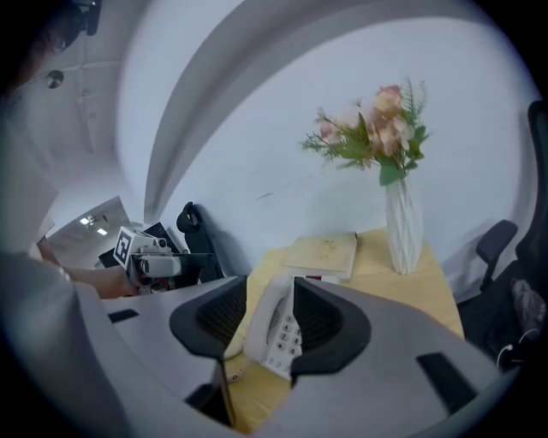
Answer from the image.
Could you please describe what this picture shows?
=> A gripper with two dark jaws reaches toward a white telephone on a yellow surface, with a white vase of pink and peach flowers standing nearby against a white wall.
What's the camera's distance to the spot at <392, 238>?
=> The camera is 0.195 m from the spot at <392, 238>.
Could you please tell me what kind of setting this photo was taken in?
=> Indoors, beside a white wall
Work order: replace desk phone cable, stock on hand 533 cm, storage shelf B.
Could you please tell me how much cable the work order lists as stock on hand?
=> The work order lists 533 cm of cable as stock on hand.
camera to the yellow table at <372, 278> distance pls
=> 0.247 m or so.
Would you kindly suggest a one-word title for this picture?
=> Telephone
